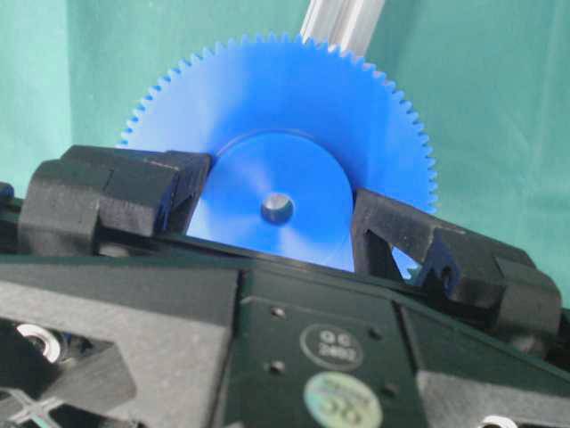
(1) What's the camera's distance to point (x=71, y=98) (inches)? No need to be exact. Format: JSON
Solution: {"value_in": 12}
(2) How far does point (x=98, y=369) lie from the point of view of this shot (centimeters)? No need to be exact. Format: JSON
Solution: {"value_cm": 10}
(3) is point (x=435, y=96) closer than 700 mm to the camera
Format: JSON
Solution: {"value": true}
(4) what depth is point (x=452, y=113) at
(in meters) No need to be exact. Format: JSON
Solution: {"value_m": 0.30}
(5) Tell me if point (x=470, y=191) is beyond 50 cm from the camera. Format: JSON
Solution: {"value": false}
